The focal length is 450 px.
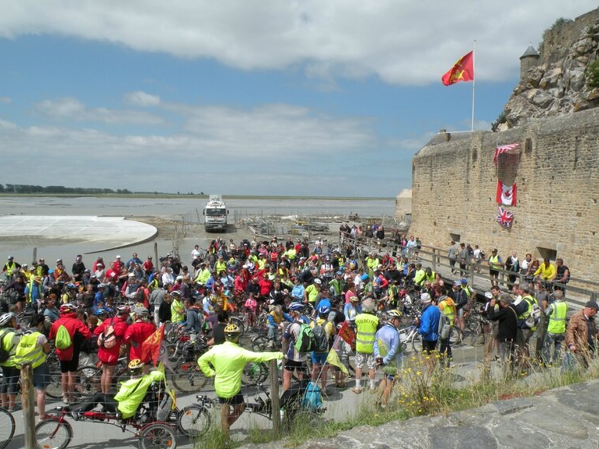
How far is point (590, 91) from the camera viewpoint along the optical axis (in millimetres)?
17785

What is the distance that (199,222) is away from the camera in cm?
5253

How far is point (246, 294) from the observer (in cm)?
1201

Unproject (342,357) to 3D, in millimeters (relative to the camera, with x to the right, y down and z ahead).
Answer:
(794, 2444, 8178)

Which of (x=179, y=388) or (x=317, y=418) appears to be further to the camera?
(x=179, y=388)

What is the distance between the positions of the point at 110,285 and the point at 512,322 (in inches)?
391

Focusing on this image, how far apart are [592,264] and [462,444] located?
38.4ft

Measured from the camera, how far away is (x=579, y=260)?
1337cm

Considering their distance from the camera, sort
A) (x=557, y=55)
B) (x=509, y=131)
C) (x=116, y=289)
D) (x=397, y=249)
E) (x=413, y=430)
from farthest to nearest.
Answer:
(x=557, y=55) → (x=397, y=249) → (x=509, y=131) → (x=116, y=289) → (x=413, y=430)

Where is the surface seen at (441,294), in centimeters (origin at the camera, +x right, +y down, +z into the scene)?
(333, 165, 1042)

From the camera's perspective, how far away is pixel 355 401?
6.27 metres

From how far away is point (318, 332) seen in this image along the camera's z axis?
22.5ft

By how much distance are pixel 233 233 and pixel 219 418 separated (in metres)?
34.3

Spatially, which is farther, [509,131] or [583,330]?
[509,131]

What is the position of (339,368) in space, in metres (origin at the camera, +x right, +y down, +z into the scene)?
(0.63, 2.26, 6.95)

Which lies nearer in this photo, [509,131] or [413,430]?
[413,430]

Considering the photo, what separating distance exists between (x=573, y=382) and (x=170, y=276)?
10875mm

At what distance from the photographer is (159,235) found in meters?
36.3

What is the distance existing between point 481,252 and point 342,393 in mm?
12097

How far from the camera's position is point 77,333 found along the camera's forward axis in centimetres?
654

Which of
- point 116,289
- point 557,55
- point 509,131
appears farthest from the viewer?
point 557,55

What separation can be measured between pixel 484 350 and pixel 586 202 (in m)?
7.29

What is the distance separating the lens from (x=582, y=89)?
821 inches
